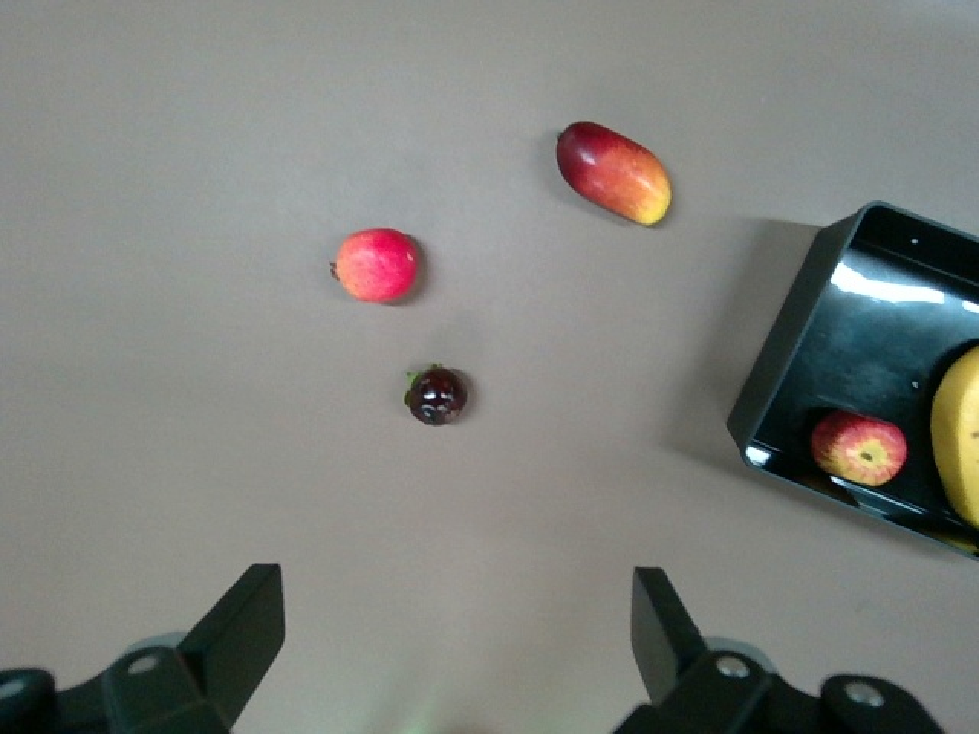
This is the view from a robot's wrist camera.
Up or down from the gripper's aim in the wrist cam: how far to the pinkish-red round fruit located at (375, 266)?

A correction of 0.128 metres up.

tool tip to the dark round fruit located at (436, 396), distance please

Roughly 0.439 metres.

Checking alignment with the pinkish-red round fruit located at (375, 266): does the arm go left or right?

Left, judging by the image.

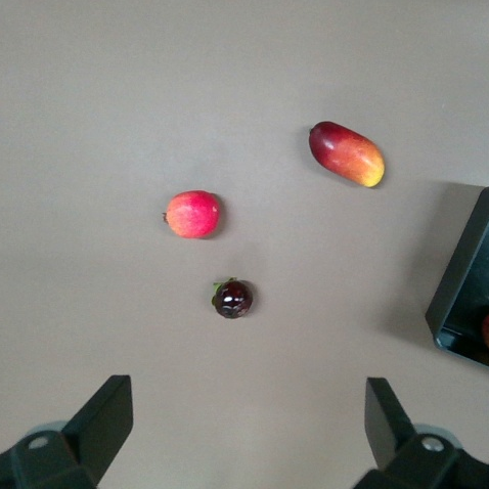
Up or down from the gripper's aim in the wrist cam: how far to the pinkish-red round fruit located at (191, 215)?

A correction of 0.073 metres up.

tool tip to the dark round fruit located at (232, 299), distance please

Roughly 0.446 metres.

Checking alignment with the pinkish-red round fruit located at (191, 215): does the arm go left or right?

Left, judging by the image.

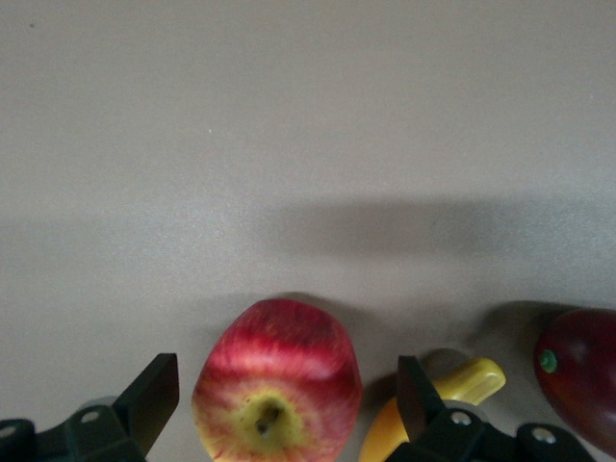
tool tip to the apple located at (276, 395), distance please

Roughly 0.022 metres.

